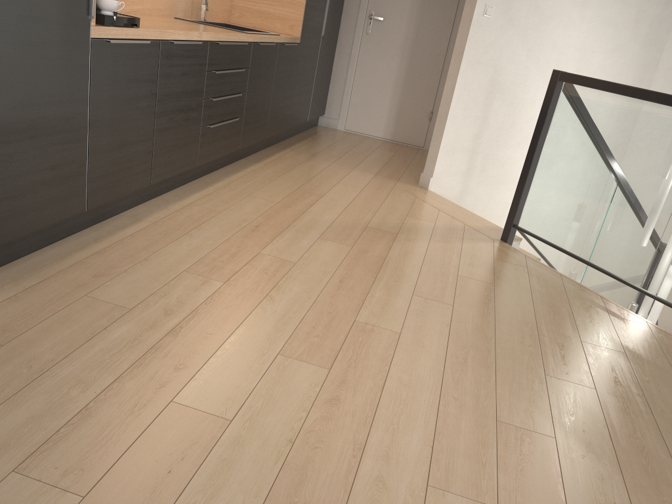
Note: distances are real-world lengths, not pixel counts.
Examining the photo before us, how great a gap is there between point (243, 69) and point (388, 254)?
1.58 meters

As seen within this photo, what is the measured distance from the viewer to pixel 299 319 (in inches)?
84.7

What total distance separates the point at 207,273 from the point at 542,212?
1936mm

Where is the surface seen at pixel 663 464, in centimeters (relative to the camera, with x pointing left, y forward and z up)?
(-98, 175, -64)

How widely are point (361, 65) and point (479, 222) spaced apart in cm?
261

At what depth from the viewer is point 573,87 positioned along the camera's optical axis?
3.07 metres

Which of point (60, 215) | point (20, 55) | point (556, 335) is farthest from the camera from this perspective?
point (556, 335)

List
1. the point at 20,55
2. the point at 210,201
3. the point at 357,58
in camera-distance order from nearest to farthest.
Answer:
the point at 20,55
the point at 210,201
the point at 357,58

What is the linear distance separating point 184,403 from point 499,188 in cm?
368

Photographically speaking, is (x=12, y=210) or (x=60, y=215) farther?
(x=60, y=215)

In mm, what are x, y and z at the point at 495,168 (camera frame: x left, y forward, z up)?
(-1252, 4580, 653)

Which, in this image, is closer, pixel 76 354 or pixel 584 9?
pixel 76 354

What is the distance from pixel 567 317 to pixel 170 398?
182 centimetres

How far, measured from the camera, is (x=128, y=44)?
2.42 meters

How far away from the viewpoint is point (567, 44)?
14.5ft

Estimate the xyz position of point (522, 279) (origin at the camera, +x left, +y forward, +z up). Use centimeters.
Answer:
(-95, 296, -14)

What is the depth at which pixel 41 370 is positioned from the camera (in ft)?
5.31

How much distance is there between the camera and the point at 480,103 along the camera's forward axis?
422 centimetres

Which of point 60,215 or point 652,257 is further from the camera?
point 652,257

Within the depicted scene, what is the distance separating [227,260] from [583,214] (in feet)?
6.10

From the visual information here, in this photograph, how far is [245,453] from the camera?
1.47 m

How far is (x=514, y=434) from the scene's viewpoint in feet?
5.74

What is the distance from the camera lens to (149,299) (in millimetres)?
2088
